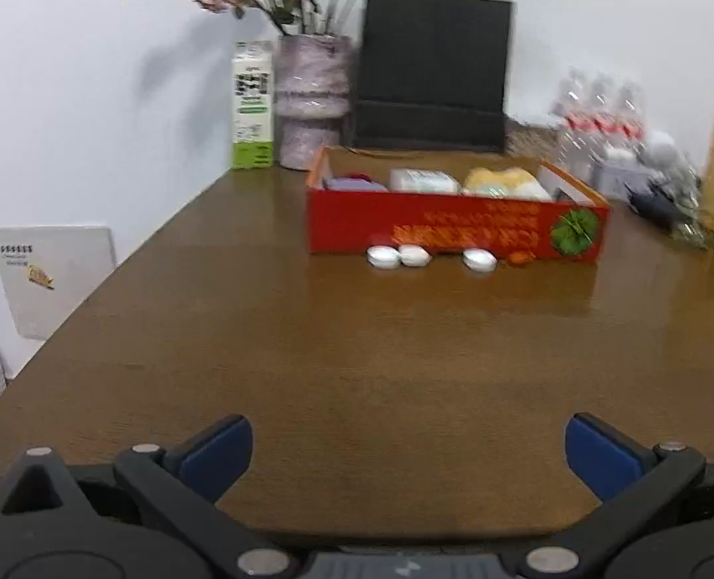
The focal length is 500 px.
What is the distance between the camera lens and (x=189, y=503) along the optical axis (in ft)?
0.246

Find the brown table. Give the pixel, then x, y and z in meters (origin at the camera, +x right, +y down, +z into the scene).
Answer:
[379, 369], at (0.015, 0.056, 0.342)

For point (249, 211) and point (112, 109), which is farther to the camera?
point (112, 109)

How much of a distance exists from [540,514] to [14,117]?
1.309 m

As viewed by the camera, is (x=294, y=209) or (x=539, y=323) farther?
(x=294, y=209)

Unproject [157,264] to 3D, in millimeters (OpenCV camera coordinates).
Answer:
(-214, -27, 496)

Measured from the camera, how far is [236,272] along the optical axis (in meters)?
0.479

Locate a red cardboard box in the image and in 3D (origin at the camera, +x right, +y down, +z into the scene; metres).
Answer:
[452, 234], at (0.099, -0.057, 0.502)

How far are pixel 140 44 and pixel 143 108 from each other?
0.139 meters

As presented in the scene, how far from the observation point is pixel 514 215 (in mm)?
491

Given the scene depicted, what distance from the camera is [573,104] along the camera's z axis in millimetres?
833

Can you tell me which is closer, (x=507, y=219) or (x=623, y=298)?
(x=623, y=298)

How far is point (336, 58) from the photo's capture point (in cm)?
76.8

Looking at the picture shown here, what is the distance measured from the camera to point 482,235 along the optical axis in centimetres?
50.2

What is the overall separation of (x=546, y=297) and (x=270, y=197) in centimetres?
42.4

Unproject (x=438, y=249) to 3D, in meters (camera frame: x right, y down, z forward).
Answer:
(0.085, -0.042, 0.511)

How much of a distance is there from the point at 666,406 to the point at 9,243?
142.6 centimetres

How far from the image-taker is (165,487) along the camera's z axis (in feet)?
0.262

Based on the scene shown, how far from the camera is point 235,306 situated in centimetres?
41.9
